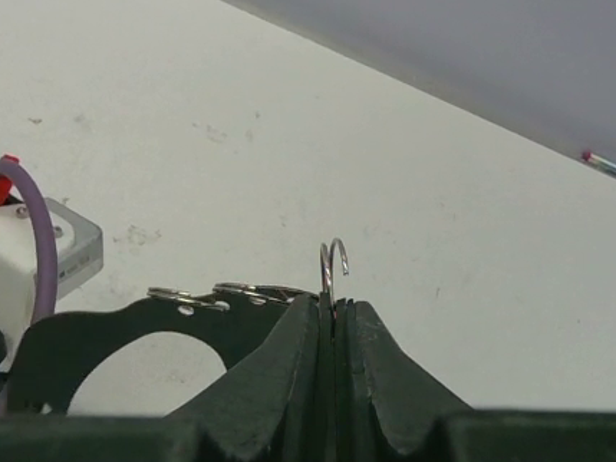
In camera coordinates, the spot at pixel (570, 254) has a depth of 64.1 cm.
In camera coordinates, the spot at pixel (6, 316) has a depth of 26.9 cm.
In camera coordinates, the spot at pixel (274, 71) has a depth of 69.2 cm.
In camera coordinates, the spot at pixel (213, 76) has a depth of 66.0 cm.
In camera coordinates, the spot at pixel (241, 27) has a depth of 72.1 cm.
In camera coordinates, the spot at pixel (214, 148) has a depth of 60.0 cm.
